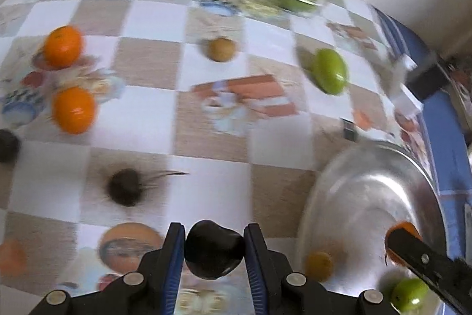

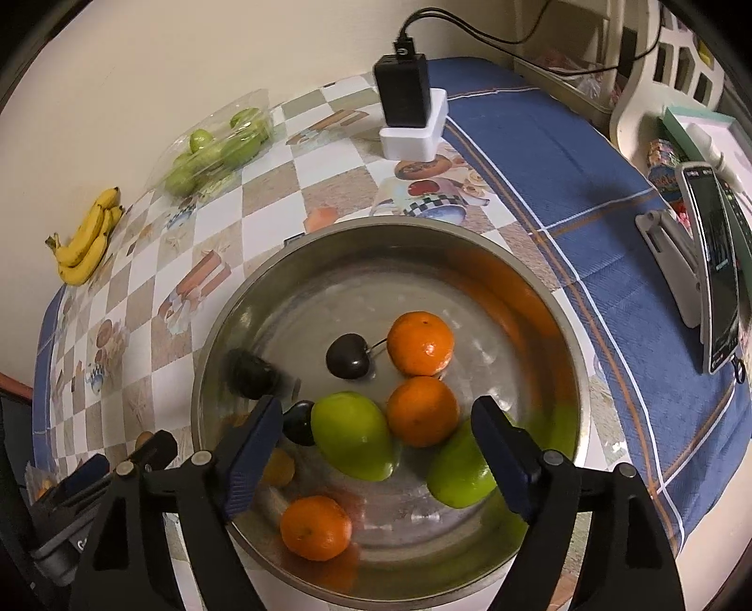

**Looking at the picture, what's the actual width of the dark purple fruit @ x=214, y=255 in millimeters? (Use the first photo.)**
28 mm

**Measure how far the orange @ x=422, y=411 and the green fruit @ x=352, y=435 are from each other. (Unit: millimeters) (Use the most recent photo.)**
36 mm

